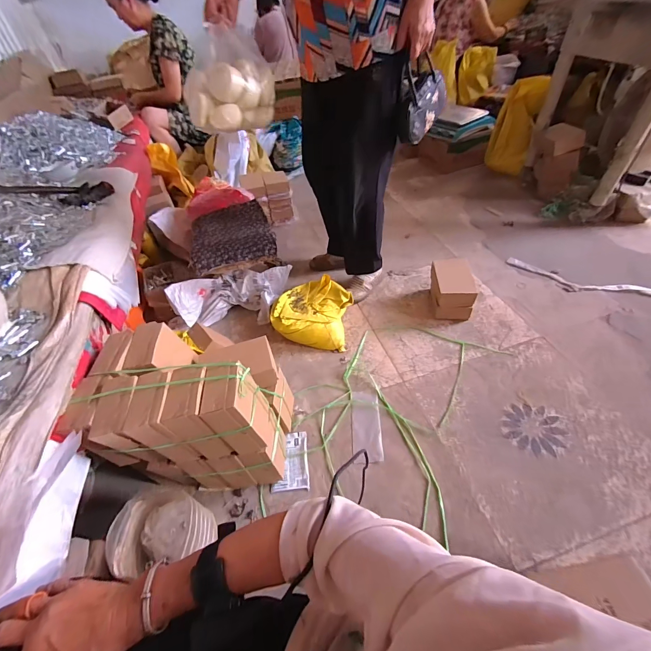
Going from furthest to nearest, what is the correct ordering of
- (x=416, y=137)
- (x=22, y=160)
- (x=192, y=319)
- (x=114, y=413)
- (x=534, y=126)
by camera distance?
(x=534, y=126), (x=22, y=160), (x=192, y=319), (x=416, y=137), (x=114, y=413)

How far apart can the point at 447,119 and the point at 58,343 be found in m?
2.583

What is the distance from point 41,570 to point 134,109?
2.446 meters

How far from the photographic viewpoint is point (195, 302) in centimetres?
121.4

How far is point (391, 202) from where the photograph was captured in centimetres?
191.0

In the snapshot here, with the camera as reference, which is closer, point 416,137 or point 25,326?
point 25,326

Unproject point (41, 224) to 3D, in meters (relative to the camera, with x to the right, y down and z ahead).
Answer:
(-0.884, -0.314, 0.991)

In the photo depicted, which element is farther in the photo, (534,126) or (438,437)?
(534,126)

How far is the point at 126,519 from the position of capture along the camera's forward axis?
648mm

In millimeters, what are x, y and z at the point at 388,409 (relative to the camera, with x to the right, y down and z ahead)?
(186, 249, 950)

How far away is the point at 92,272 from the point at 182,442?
0.534 meters

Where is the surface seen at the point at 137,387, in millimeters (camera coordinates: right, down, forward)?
(-372, 124, 628)

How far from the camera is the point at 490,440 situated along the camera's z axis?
870mm

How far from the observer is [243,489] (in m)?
0.835

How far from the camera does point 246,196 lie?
140.5cm

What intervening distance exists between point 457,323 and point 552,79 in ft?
4.575

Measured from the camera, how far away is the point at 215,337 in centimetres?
99.5

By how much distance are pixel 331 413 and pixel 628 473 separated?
754 millimetres

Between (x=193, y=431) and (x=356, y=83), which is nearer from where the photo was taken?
(x=193, y=431)

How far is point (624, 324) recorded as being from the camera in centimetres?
112.8

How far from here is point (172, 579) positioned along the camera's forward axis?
342mm

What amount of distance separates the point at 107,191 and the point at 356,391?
3.840 feet

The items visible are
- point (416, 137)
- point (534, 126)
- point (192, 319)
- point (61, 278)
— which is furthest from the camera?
point (534, 126)
